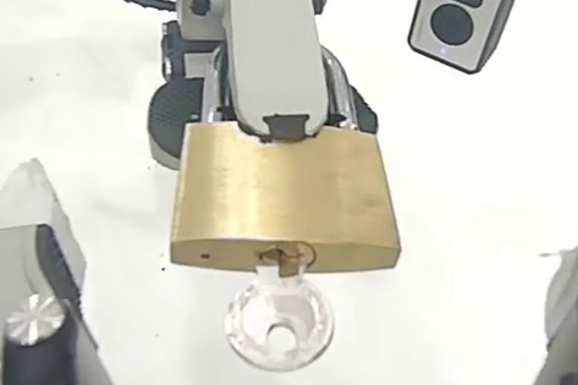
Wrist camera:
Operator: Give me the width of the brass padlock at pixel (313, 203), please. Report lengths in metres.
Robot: 0.027 metres
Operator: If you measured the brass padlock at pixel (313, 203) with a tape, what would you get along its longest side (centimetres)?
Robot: 4.6 centimetres
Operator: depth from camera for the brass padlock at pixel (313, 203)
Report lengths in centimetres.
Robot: 12.1 centimetres
